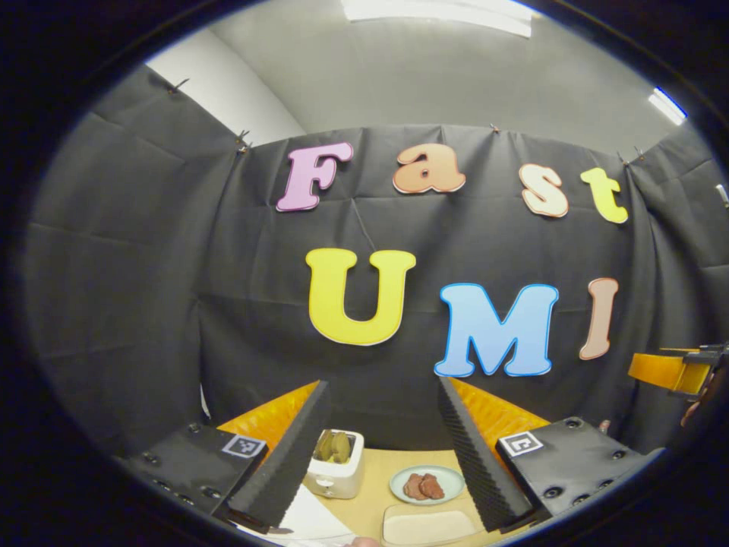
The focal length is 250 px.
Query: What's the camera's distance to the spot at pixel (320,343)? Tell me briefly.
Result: Depth: 703 millimeters.
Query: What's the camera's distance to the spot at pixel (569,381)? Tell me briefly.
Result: Depth: 453 millimeters.
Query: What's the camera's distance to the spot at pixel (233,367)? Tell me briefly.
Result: Depth: 760 millimeters.
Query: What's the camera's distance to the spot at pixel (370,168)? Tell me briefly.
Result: Depth: 819 millimeters.
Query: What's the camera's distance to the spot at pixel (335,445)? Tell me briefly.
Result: Depth: 453 millimeters.
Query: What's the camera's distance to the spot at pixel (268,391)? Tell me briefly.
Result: Depth: 717 millimeters.
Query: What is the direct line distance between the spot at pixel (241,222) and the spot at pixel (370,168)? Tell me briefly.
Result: Approximately 572 millimeters.
